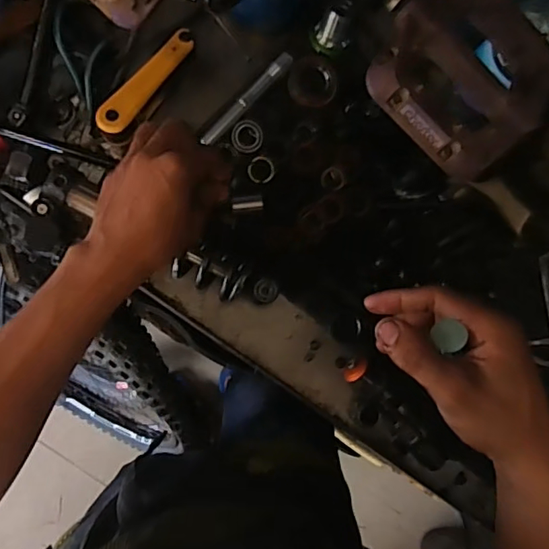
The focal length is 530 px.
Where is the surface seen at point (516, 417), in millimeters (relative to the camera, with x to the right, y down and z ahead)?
(146, 87, 308)

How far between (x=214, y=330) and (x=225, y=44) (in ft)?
0.985

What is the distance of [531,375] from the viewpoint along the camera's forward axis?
31.3cm

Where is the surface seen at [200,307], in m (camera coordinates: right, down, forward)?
(-0.073, 0.035, 0.537)

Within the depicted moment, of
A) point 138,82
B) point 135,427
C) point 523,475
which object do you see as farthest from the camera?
point 135,427

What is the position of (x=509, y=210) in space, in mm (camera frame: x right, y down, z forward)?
(241, -64, 531)

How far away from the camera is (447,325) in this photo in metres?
0.334

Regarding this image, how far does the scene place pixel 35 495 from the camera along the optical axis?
129.1cm

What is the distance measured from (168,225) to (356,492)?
4.070 feet

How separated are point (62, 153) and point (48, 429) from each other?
1007 mm

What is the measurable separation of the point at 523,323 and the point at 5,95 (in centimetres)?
57.5

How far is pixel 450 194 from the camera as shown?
0.556 metres

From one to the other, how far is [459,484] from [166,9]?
583 millimetres

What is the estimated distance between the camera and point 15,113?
19.85 inches

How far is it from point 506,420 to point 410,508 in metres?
1.222

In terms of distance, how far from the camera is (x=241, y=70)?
0.570 meters

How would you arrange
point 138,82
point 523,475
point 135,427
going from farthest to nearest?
point 135,427, point 138,82, point 523,475

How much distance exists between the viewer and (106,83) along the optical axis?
0.544 metres

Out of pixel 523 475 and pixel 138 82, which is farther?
pixel 138 82

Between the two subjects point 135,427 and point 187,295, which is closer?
point 187,295

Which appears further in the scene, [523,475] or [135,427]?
[135,427]

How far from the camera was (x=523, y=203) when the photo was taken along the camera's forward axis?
532 mm

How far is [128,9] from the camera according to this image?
0.817 ft
